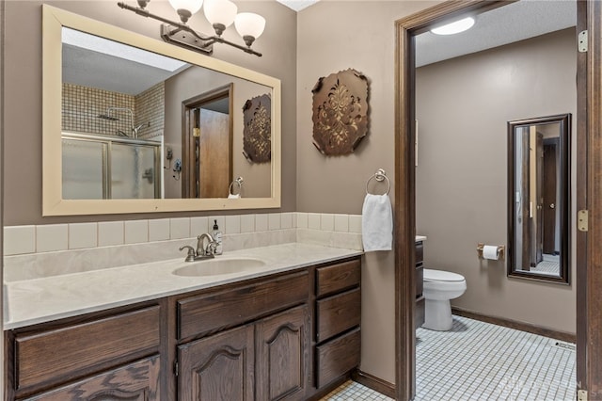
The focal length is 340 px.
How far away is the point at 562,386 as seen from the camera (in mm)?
2025

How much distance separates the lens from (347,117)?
2.16m

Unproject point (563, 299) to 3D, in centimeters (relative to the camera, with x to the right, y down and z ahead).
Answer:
(209, 79, 272)

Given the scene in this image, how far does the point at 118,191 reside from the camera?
64.2 inches

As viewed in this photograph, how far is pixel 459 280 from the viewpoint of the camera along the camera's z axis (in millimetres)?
2824

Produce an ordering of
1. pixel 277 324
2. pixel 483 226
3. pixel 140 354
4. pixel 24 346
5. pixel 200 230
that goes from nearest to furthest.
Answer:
1. pixel 24 346
2. pixel 140 354
3. pixel 277 324
4. pixel 200 230
5. pixel 483 226

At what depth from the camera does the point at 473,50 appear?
10.1 ft

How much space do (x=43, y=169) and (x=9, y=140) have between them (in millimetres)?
152

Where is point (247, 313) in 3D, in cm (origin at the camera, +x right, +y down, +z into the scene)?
(-23, 50, 149)

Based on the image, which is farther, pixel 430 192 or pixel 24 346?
pixel 430 192

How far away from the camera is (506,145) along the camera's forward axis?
298cm

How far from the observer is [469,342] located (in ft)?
8.74

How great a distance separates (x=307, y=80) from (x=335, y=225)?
3.43 feet

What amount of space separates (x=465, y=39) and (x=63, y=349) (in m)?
3.29

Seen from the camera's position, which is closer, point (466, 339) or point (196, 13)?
point (196, 13)

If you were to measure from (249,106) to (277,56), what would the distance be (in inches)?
17.7

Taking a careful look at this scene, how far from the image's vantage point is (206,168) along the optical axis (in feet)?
6.59

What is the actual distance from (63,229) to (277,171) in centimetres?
128

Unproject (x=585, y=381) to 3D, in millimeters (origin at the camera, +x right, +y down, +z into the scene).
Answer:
(1169, 744, 1402)

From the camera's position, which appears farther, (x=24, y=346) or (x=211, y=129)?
(x=211, y=129)

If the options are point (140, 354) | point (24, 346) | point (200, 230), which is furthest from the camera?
point (200, 230)

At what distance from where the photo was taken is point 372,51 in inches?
81.1

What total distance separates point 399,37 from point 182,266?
171 cm
